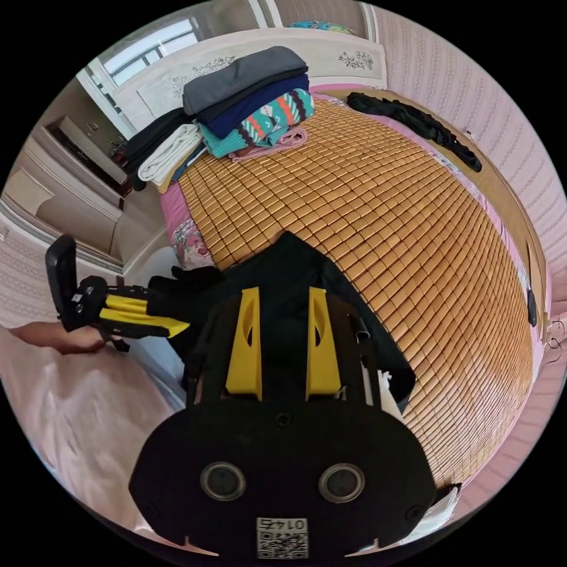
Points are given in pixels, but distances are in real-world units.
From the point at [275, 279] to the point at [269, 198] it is 183 mm.
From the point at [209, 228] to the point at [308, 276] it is 246 mm.
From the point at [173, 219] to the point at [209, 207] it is 138 mm.
